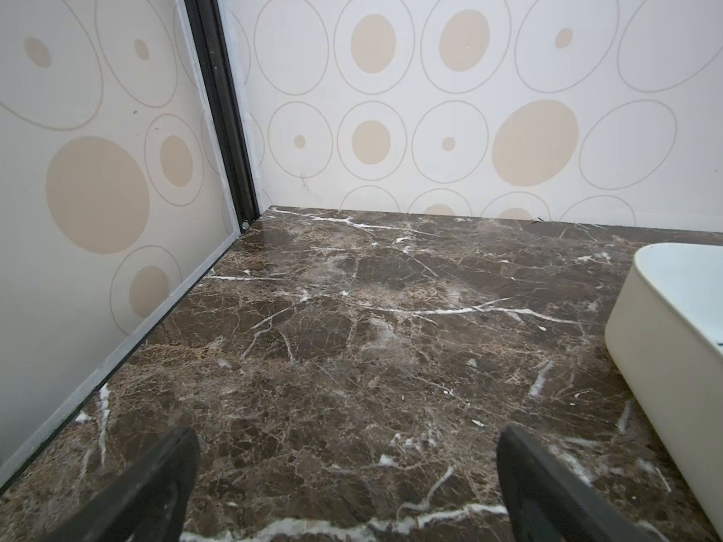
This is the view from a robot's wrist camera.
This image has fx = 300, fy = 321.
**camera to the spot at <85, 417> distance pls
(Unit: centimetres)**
The spot at <85, 417> sits about 21.2 cm away.

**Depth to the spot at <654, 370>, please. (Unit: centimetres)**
Roughly 20.5 cm.

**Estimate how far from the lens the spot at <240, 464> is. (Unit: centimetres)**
The spot at <240, 464> sits about 19.0 cm away.

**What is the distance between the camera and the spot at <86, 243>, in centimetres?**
That's 27.5 cm.

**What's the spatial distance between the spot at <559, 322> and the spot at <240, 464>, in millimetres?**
I get 289 mm.

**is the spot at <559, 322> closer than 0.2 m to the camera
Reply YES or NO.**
NO

